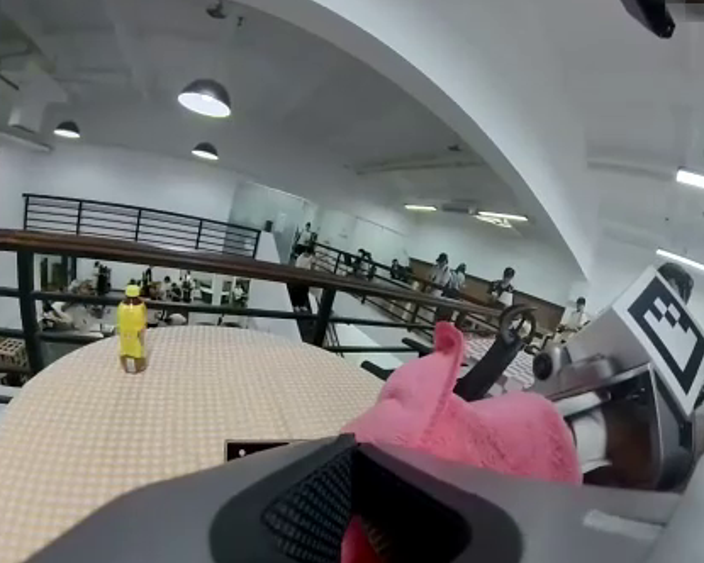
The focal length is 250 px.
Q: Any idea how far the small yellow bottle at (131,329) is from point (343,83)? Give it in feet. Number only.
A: 17.3
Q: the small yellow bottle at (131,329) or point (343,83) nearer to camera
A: small yellow bottle at (131,329)
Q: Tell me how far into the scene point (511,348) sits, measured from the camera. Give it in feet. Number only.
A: 3.0
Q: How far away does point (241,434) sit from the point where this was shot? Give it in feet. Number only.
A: 1.6
